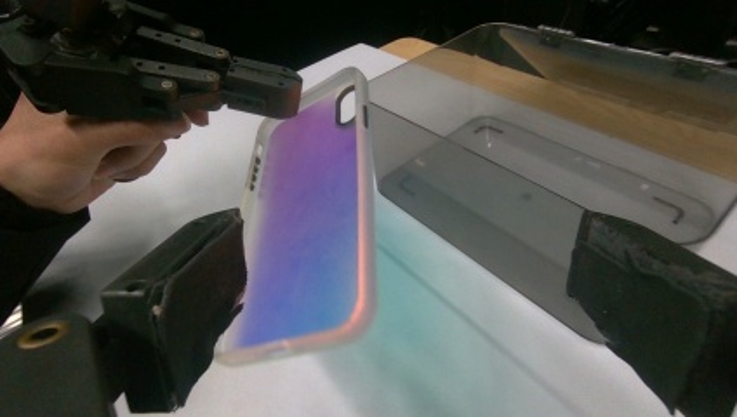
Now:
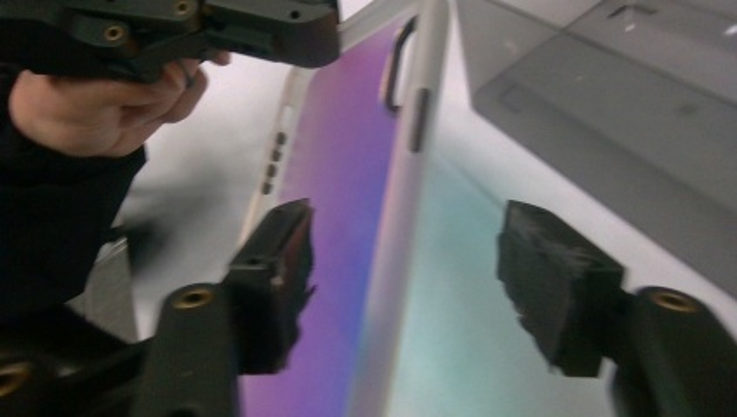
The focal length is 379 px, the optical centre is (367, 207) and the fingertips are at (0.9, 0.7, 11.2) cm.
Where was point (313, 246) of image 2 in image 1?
[246, 262]
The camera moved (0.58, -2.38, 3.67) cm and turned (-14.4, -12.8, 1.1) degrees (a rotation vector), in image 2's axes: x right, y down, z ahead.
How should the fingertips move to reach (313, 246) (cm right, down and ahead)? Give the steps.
In image 1: (246, 262)
Lens distortion: small
With the camera's turn undone = (246, 262) rotated by (14.4, 12.8, -1.1) degrees = (335, 167)
Disparity in y = 167 − 246 = -79 px
Pixels from centre = 167 − 207 = -40 px
Depth = (focal length × move down − pixels from centre × move ahead) ÷ disparity = (379 × (-2.38) − (-40) × 3.67) ÷ (-79) = (-902.02 − (-146.8)) ÷ (-79) = -755.22 ÷ (-79) = 9.6 cm
Right of the camera = (x − centre x) × depth ÷ focal length = (313 − 367) × 9.6 ÷ 379 = -1.4 cm
Down from the camera = (y − centre y) × depth ÷ focal length = (246 − 207) × 9.6 ÷ 379 = 1.0 cm
Offset = (right, down, depth) − fingertips = (-1.4, 1.0, 9.6) − (0.9, 0.7, 11.2) = (-2.3, 0.3, -1.6) cm
Between the fingers? maybe
